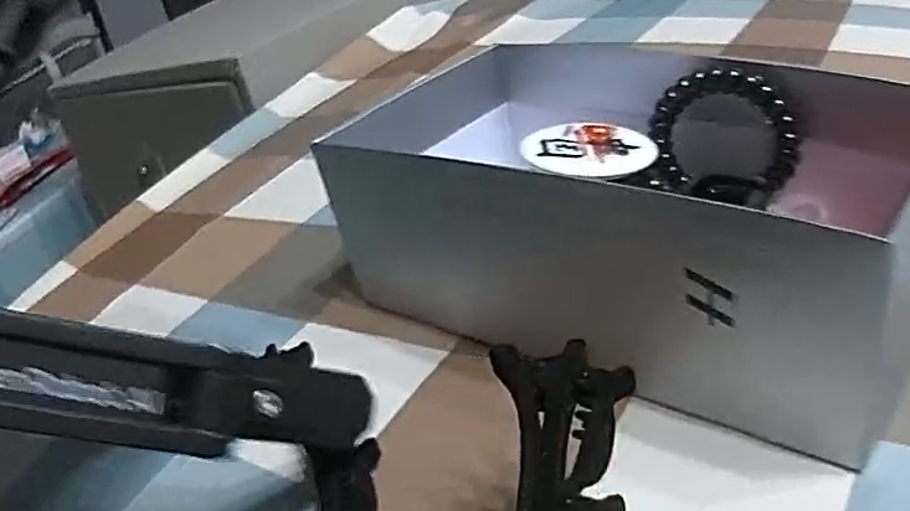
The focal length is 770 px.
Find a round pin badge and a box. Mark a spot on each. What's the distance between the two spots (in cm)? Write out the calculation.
Round pin badge: at (603, 151), depth ≈ 22.3 cm
Box: at (782, 325), depth ≈ 16.3 cm
Gap in the image plane ≈ 6.5 cm
Depth gap = 22.3 - 16.3 = 6.0 cm
Total distance = sqrt(gap in the image plane^2 + depth gap^2) = sqrt(6.5^2 + 6.0^2) = 8.8 cm
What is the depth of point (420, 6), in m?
0.606
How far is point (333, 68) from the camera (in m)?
0.532
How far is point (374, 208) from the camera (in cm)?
23.0
